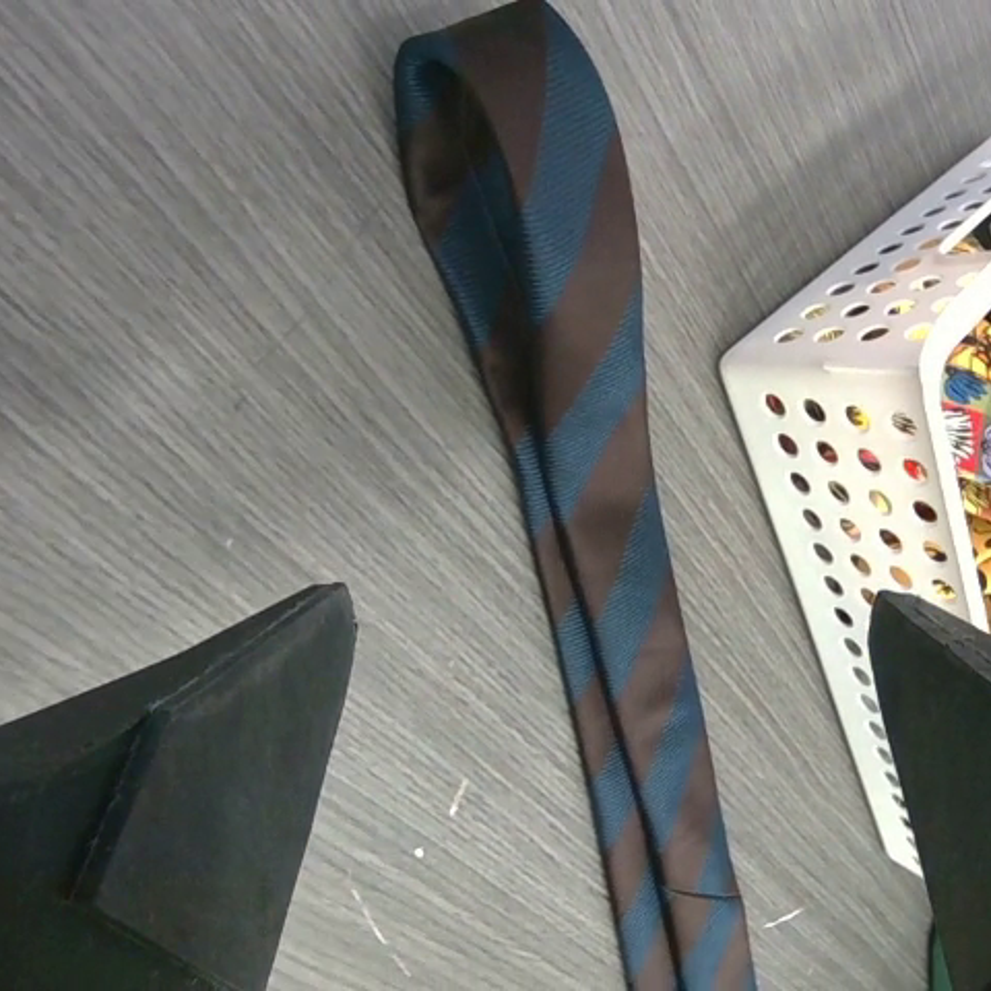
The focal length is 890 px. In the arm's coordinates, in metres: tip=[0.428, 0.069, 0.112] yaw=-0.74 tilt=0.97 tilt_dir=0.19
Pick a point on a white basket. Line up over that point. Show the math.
White basket: pixel (833, 372)
Where the gripper would land: (355, 528)
Offset right in the picture ~ 0.117 m
Offset up in the picture ~ 0.038 m
Picture right, in the arm's axes = (cos(yaw), sin(yaw)) = (cos(-0.74), sin(-0.74)) = (0.738, -0.674)
Picture up, in the arm's axes = (-sin(yaw), cos(yaw)) = (0.674, 0.738)
Move = offset right * picture right + offset up * picture up = 0.117 * (0.738, -0.674) + 0.038 * (0.674, 0.738) = (0.112, -0.051) m
Target = tip + move = (0.428, 0.069) + (0.112, -0.051) = (0.540, 0.018) m
Distance to move = sqrt(0.112**2 + (-0.051)**2) = 0.123 m
Lined up to begin with (within 0.02 m)? 0.123 >= 0.02, so no
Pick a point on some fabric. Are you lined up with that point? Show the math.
Fabric: pixel (510, 149)
Where the gripper would land: (355, 528)
Offset right in the picture ~ 0.019 m
Offset up in the picture ~ 0.085 m
Picture right, in the arm's axes = (cos(yaw), sin(yaw)) = (cos(-0.74), sin(-0.74)) = (0.738, -0.674)
Picture up, in the arm's axes = (-sin(yaw), cos(yaw)) = (0.674, 0.738)
Move = offset right * picture right + offset up * picture up = 0.019 * (0.738, -0.674) + 0.085 * (0.674, 0.738) = (0.071, 0.050) m
Target = tip + move = (0.428, 0.069) + (0.071, 0.050) = (0.499, 0.119) m
Distance to move = sqrt(0.071**2 + 0.050**2) = 0.087 m
Lined up (within 0.02 m)? 0.087 >= 0.02, so no
